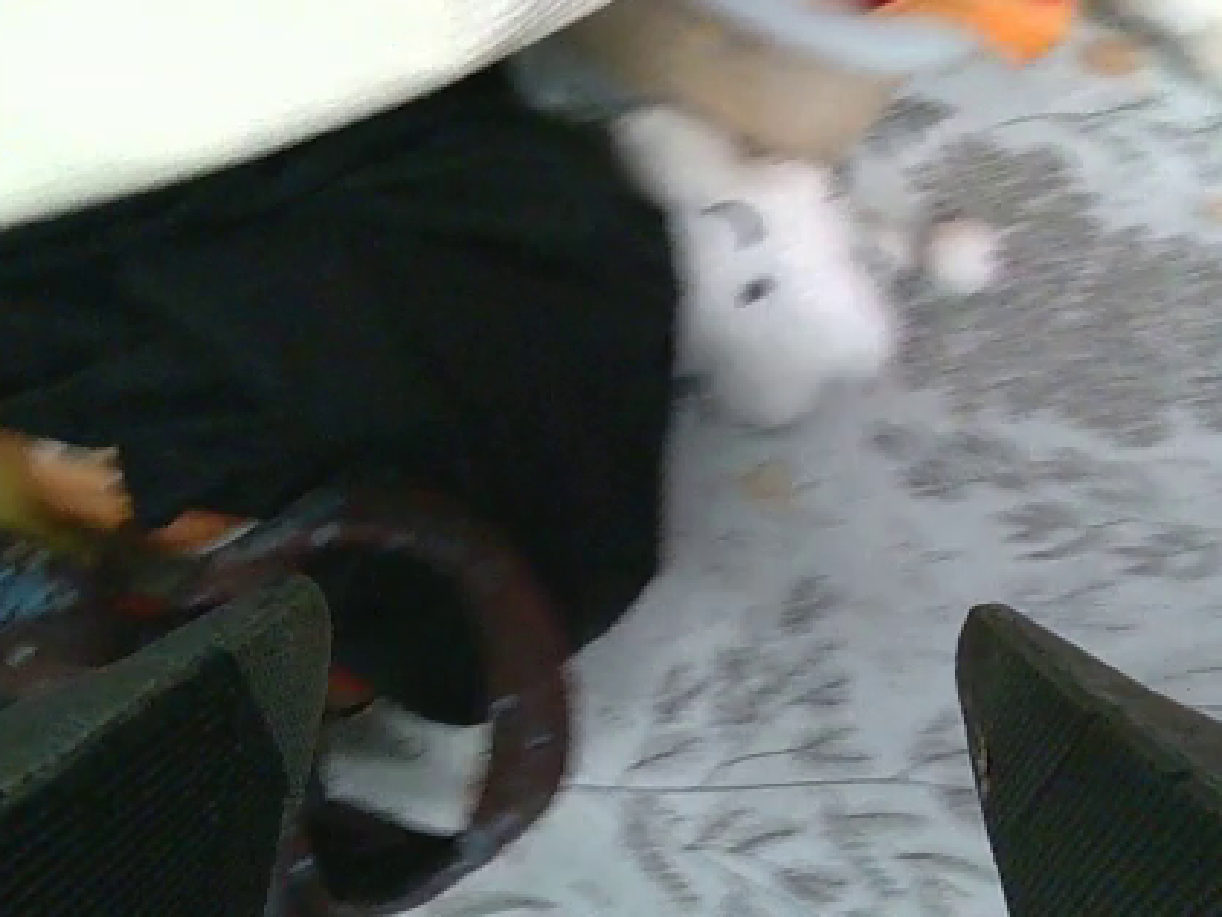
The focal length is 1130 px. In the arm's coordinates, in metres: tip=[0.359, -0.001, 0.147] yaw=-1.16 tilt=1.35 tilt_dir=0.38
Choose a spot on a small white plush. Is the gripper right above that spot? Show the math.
Small white plush: pixel (785, 320)
Where the gripper would land: (570, 804)
Gap right in the picture ≈ 0.044 m
Gap up in the picture ≈ 0.111 m
Picture right, in the arm's axes = (cos(yaw), sin(yaw)) = (cos(-1.16), sin(-1.16)) = (0.399, -0.917)
Picture up, in the arm's axes = (-sin(yaw), cos(yaw)) = (0.917, 0.399)
Move = gap right × picture right + gap up × picture up = 0.044 × (0.399, -0.917) + 0.111 × (0.917, 0.399) = (0.119, 0.004) m
New position = tip + move = (0.359, -0.001) + (0.119, 0.004) = (0.478, 0.003) m
Distance to move = √(0.119² + 0.004²) = 0.119 m
Lined up (within 0.02 m)? 0.119 ≥ 0.02, so no
